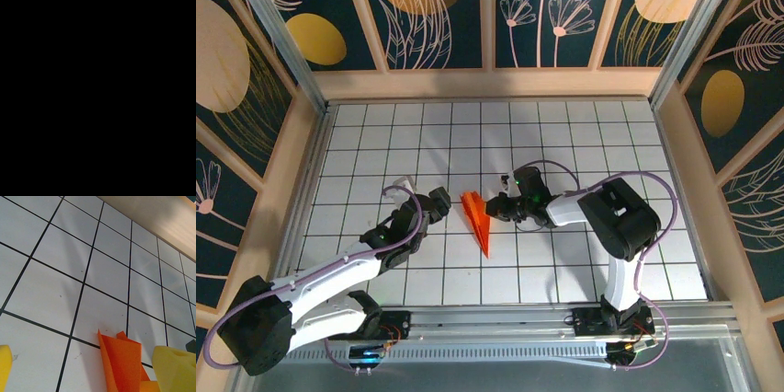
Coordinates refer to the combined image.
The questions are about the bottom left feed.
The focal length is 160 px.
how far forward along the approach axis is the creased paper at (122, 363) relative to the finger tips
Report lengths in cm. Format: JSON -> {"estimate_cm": 8.8}
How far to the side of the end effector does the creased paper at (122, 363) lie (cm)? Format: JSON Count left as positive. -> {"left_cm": -5.8}
